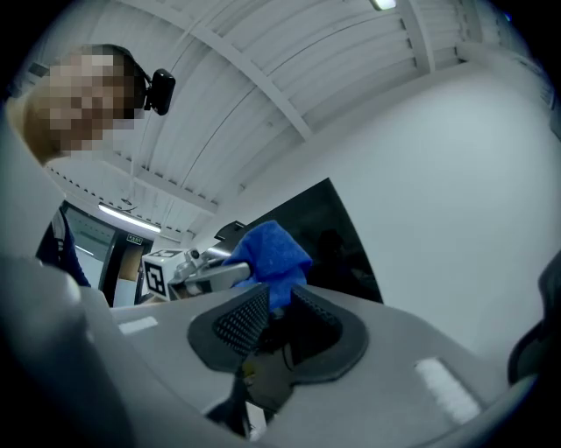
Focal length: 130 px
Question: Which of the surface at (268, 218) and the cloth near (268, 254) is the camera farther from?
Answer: surface at (268, 218)

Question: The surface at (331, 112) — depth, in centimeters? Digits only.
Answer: 115.0

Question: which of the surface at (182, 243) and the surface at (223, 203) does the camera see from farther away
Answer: surface at (182, 243)

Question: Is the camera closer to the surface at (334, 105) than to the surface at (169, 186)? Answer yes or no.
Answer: yes

